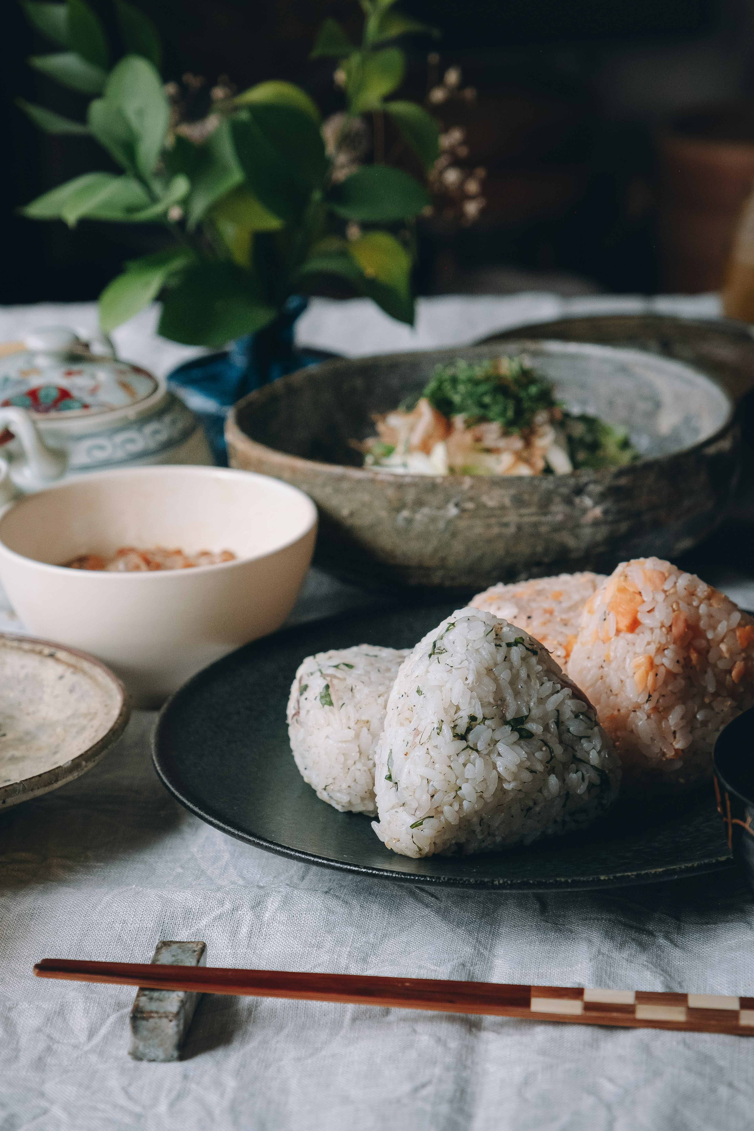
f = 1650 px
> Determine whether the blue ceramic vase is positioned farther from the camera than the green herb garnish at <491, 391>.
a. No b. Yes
b
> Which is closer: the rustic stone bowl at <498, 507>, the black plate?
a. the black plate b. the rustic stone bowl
a
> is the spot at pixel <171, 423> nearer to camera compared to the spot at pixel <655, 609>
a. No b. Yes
a
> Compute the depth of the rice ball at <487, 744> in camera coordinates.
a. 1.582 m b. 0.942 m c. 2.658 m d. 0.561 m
d
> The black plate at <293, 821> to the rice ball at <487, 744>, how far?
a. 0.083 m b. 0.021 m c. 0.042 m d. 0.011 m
a
